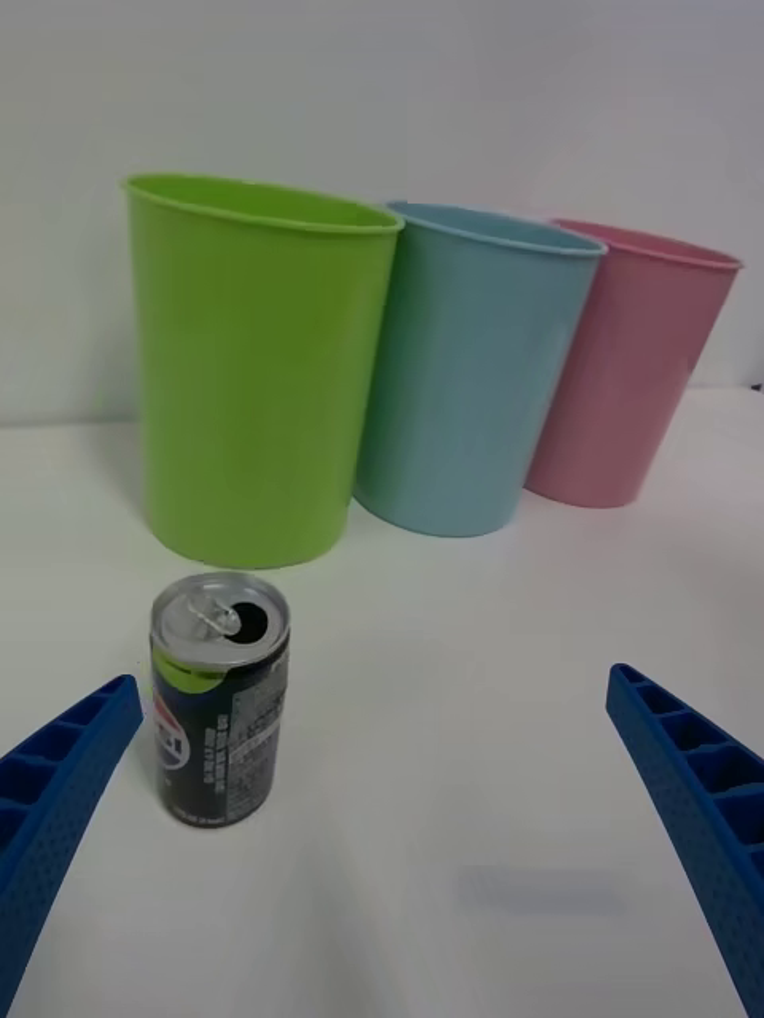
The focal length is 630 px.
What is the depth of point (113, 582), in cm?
39.2
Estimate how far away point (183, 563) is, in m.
0.417
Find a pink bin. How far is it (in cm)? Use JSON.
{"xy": [629, 374], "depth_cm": 50.6}
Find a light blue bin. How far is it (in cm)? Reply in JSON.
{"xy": [468, 382], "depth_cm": 42.1}
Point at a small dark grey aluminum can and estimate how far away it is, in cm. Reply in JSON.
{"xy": [220, 700], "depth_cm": 22.6}
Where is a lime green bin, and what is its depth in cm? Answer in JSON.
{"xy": [257, 368], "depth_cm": 34.3}
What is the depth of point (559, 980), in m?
0.236
